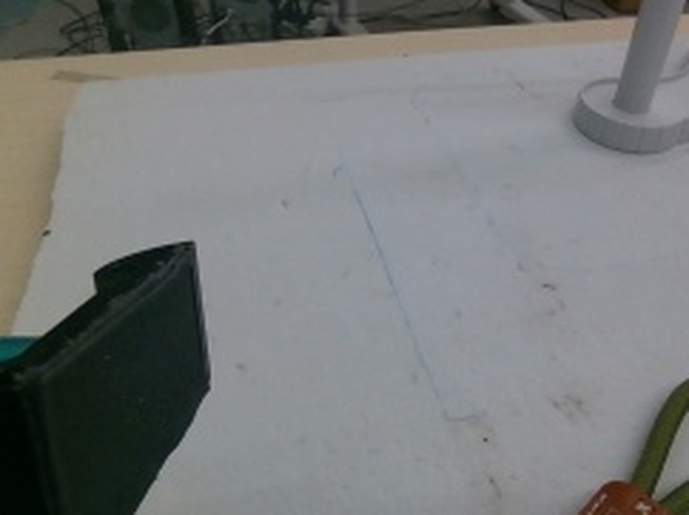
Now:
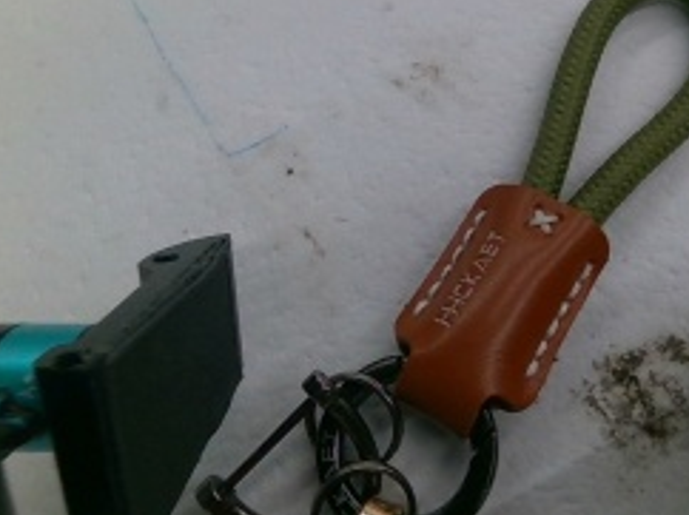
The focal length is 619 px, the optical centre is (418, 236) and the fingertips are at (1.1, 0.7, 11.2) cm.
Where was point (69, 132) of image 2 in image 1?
[357, 380]
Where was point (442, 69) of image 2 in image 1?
[583, 403]
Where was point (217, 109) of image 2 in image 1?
[446, 391]
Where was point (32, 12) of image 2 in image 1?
[345, 305]
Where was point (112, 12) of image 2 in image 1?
[391, 317]
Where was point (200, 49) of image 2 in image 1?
[440, 352]
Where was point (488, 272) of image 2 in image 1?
out of view
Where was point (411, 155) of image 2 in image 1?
[560, 450]
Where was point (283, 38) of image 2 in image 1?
[489, 359]
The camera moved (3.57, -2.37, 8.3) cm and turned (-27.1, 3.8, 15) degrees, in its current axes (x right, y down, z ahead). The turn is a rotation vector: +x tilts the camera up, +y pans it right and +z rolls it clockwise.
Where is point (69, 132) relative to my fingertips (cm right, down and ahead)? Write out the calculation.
Match in image 1: (357, 380)
Lens distortion: small
Corrected for the turn = (357, 380) rotated by (27.1, -3.8, -15) degrees = (316, 102)
Disparity in x = 316 - 69 = 247 px
Pixels from centre = 316 - 418 = -102 px
Depth = (focal length * move right - pixels from centre * move ahead) / disparity = (619 * 3.57 - (-102) * 8.3) / 247 = (2209.83 - (-846.6)) / 247 = 3056.43 / 247 = 12.4 cm
Right of the camera = (x - centre x) * depth / focal length = (69 - 418) * 12.4 / 619 = -7.0 cm
Down from the camera = (y - centre y) * depth / focal length = (132 - 236) * 12.4 / 619 = -2.1 cm
From the fingertips = (right, down, depth) - fingertips = (-7.0, -2.1, 12.4) - (1.1, 0.7, 11.2) = (-8.1, -2.8, 1.2) cm
Would closing now pinch that exact spot? no
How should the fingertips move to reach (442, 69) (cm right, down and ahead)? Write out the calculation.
Match in image 1: (583, 403)
Lens distortion: small
Corrected for the turn = (583, 403) rotated by (27.1, -3.8, -15) degrees = (538, 65)
Disparity in x = 538 - 442 = 96 px
Pixels from centre = 538 - 418 = 120 px
Depth = (focal length * move right - pixels from centre * move ahead) / disparity = (619 * 3.57 - 120 * 8.3) / 96 = (2209.83 - 996) / 96 = 1213.83 / 96 = 12.6 cm
Right of the camera = (x - centre x) * depth / focal length = (442 - 418) * 12.6 / 619 = 0.5 cm
Down from the camera = (y - centre y) * depth / focal length = (69 - 236) * 12.6 / 619 = -3.4 cm
From the fingertips = (right, down, depth) - fingertips = (0.5, -3.4, 12.6) - (1.1, 0.7, 11.2) = (-0.6, -4.1, 1.4) cm
Would closing now pinch that exact spot? no
